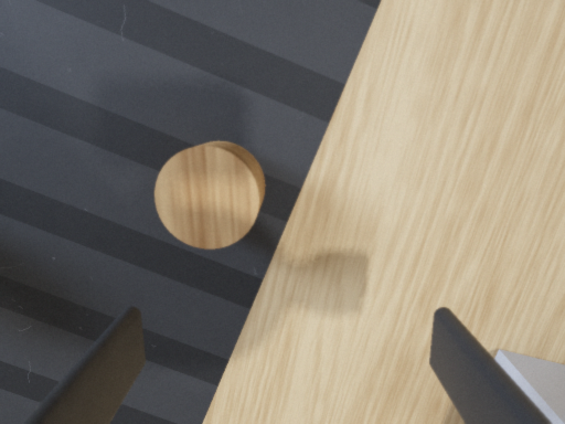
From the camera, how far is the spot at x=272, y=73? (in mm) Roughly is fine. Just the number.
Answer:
146
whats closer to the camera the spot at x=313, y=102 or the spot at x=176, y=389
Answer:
spot at x=313, y=102
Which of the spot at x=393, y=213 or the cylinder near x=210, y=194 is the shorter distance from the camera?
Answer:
cylinder near x=210, y=194
